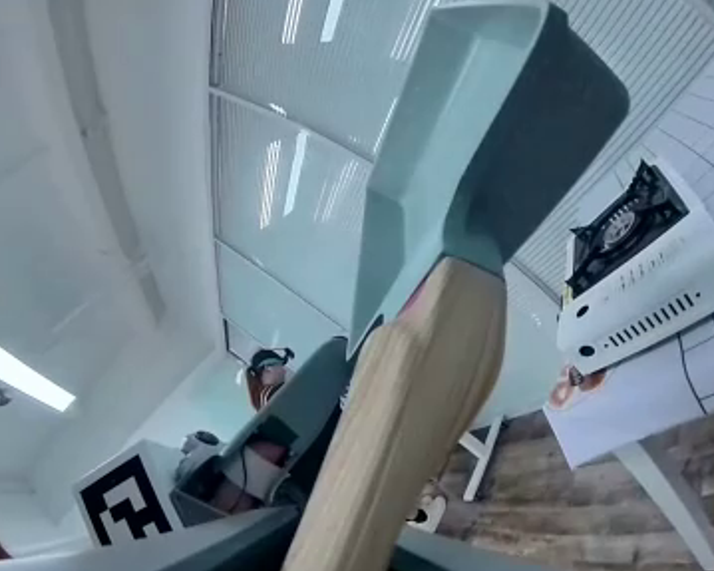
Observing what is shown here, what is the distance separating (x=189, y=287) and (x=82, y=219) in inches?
49.70

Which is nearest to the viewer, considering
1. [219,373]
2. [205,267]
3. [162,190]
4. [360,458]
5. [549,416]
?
[360,458]

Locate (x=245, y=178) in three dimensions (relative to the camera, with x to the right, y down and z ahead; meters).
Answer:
(-0.615, -0.637, 1.680)

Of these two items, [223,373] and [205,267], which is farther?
[223,373]

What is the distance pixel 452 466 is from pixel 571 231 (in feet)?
5.87

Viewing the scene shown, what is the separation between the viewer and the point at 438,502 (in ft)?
4.92

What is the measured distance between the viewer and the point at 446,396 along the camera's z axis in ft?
0.20

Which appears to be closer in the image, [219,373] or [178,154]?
[178,154]

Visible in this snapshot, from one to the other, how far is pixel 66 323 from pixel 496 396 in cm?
382.9

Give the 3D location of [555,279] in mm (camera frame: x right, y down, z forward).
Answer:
(795, -57, 1145)

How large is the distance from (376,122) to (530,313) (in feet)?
3.33

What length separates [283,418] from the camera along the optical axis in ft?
0.45

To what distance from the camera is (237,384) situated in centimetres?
355.8

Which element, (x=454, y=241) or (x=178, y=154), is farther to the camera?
(x=178, y=154)

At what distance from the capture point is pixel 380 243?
0.20 meters

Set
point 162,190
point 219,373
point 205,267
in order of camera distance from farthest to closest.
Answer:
point 219,373, point 205,267, point 162,190

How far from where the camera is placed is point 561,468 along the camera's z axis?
1.04 meters

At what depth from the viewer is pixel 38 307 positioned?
188.3 centimetres

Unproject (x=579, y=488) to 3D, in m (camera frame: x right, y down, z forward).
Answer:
(0.915, 0.720, 0.882)

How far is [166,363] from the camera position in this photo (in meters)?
3.44

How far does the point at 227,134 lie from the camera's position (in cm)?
153.6

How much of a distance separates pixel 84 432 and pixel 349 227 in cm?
407.2

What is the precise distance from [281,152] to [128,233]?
7.281 ft
